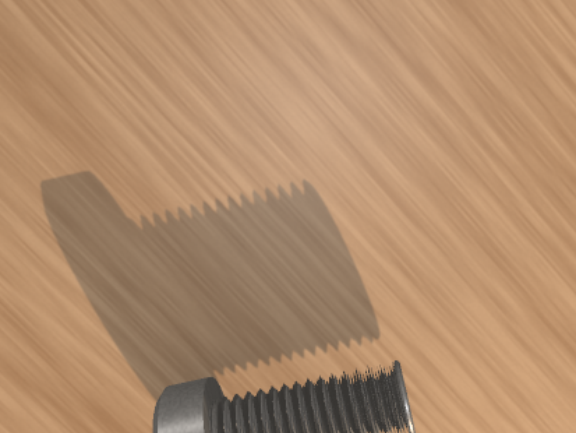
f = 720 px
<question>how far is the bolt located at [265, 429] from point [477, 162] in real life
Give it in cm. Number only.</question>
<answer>6.9</answer>
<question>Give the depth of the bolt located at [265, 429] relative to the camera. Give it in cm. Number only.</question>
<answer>14.6</answer>
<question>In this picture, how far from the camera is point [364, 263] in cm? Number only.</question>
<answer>15.6</answer>
